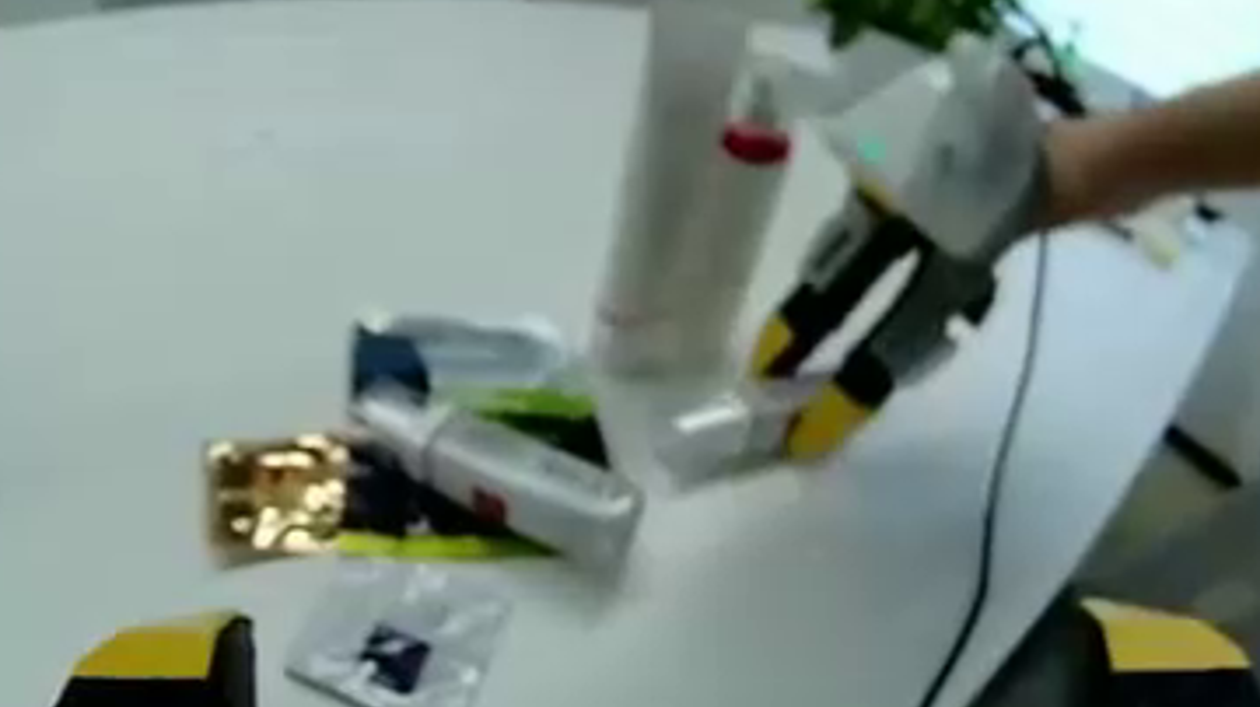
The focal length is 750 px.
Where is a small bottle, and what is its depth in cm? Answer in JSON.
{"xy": [488, 467], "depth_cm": 26.9}
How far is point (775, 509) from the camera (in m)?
0.33
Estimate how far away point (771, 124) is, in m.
0.36
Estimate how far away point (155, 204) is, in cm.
42.8
